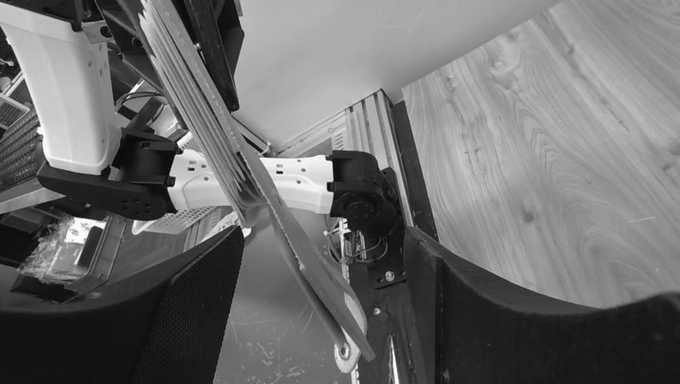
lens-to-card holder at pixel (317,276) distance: 0.110 m.
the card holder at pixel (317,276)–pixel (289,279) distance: 0.512 m.
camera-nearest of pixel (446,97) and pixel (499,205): Pixel (499,205).
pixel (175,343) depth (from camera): 0.088 m.
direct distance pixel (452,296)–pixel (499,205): 0.406 m.
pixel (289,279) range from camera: 0.599 m.
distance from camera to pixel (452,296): 0.088 m.
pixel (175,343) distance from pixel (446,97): 0.593 m.
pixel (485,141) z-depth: 0.508 m.
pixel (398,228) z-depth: 0.507 m.
